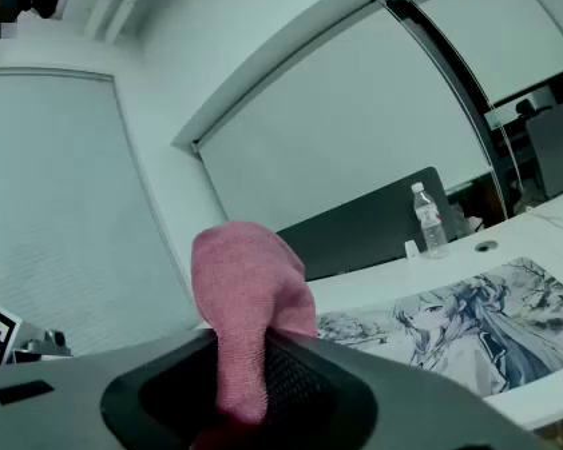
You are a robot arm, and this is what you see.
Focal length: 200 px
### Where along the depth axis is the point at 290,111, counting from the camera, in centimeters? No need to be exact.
91 cm.

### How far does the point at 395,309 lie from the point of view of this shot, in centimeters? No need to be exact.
44 cm.

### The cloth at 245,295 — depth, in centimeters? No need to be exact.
10 cm.

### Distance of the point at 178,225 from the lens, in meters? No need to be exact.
0.97 m.

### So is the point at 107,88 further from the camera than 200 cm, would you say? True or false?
False.

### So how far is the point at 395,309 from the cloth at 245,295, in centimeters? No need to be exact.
47 cm.

